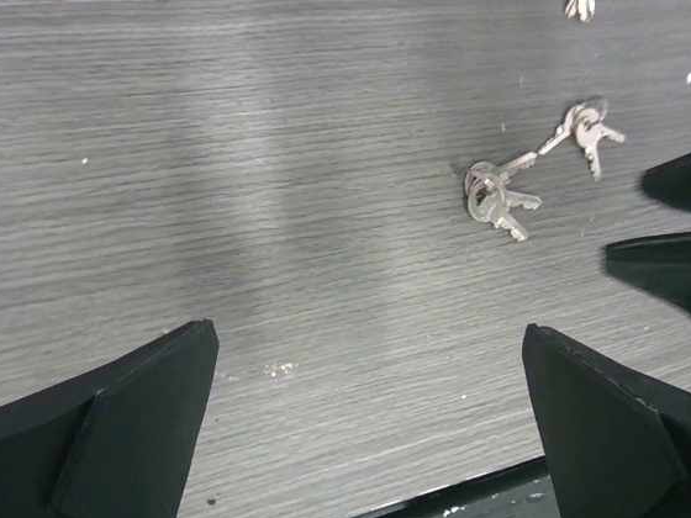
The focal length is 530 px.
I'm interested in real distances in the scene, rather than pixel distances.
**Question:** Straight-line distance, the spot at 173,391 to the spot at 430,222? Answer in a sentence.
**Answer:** The direct distance between the spot at 173,391 and the spot at 430,222 works out to 150 millimeters.

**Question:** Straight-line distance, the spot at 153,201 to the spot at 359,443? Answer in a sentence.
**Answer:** The direct distance between the spot at 153,201 and the spot at 359,443 works out to 141 millimeters.

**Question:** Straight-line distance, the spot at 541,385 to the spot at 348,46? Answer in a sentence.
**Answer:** The direct distance between the spot at 541,385 and the spot at 348,46 works out to 155 millimeters.

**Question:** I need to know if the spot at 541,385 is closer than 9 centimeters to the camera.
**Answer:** No

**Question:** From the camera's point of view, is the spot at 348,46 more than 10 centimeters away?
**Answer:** Yes

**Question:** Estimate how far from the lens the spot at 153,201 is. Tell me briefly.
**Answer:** The depth of the spot at 153,201 is 209 millimeters.

